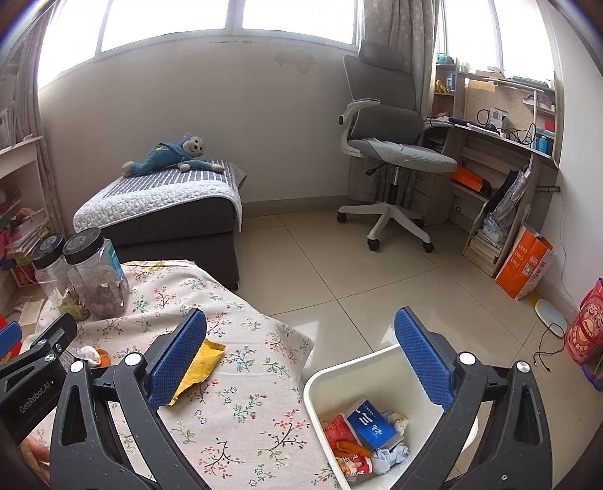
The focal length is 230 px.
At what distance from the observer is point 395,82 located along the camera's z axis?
1.03 metres

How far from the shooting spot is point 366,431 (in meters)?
0.32

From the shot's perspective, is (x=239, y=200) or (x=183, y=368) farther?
(x=239, y=200)

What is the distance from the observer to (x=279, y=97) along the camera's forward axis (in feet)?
3.42

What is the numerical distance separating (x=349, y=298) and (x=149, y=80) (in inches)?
53.63

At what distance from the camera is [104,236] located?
0.51m

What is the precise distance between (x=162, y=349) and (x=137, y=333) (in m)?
0.35

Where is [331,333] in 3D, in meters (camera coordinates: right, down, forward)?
(0.091, 0.265, 0.669)

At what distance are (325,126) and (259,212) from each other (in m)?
0.64

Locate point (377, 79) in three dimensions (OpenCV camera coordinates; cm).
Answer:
(42.2, -92.9, 100.4)

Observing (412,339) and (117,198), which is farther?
(117,198)

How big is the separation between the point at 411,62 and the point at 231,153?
1269 mm

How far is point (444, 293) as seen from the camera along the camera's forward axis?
83.2cm

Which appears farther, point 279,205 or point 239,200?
point 279,205

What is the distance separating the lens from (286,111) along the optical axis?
109.6 centimetres

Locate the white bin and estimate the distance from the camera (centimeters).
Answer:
(377, 362), 32.2 centimeters

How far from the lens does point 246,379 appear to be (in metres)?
0.28

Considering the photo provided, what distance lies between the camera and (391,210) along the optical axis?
119.0 centimetres
